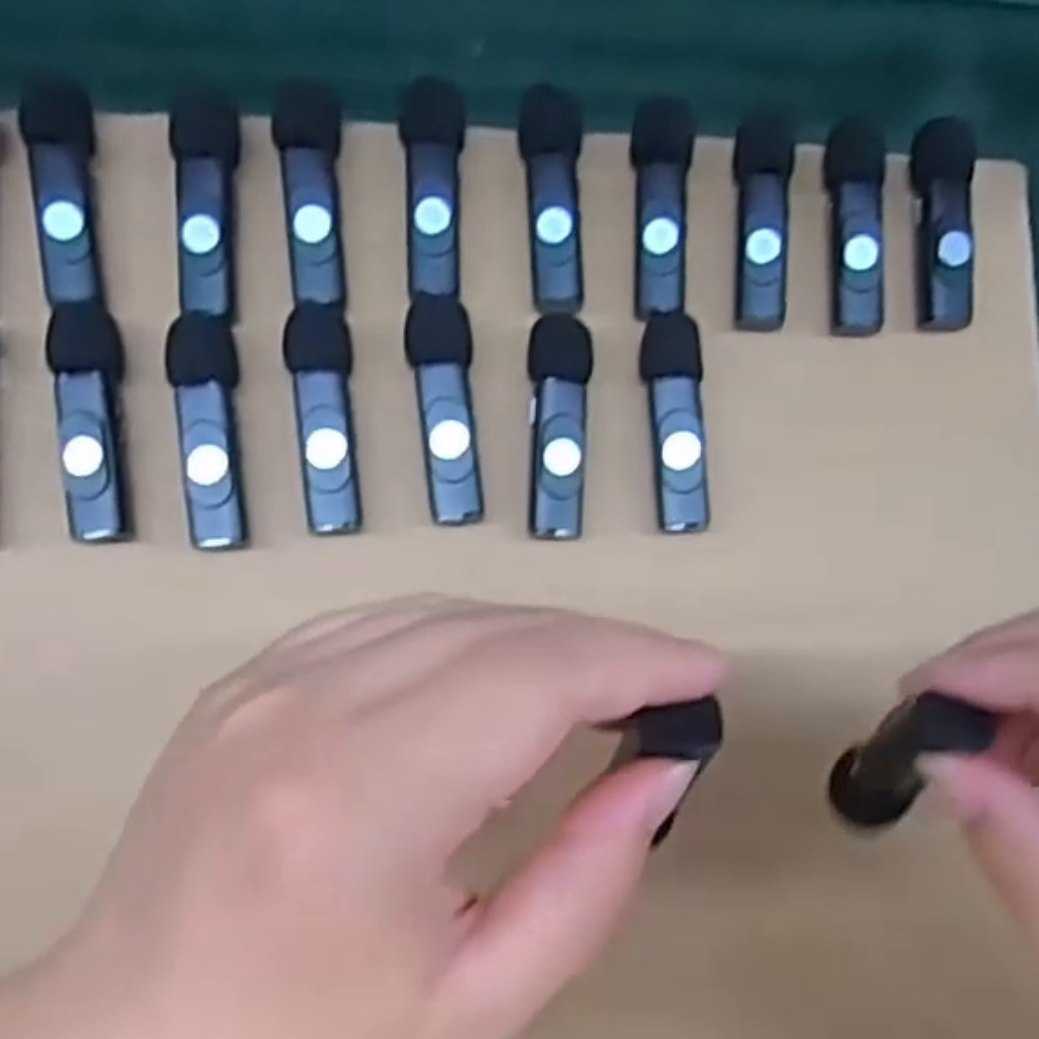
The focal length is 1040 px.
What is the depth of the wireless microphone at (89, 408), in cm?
28.7
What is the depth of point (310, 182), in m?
0.296
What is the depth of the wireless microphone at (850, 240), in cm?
32.1
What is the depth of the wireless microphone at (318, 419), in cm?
29.8
